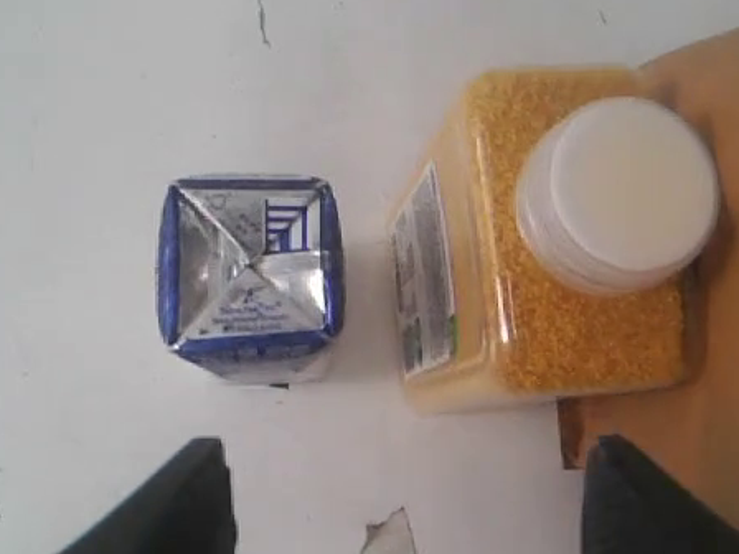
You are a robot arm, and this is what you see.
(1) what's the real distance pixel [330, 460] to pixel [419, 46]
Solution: 7.0 in
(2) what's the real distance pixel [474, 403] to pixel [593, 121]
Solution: 3.7 in
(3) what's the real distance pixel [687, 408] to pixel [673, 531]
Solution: 6.1 in
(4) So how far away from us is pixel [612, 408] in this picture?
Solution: 11.1 in
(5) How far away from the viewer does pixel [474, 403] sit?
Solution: 9.2 in
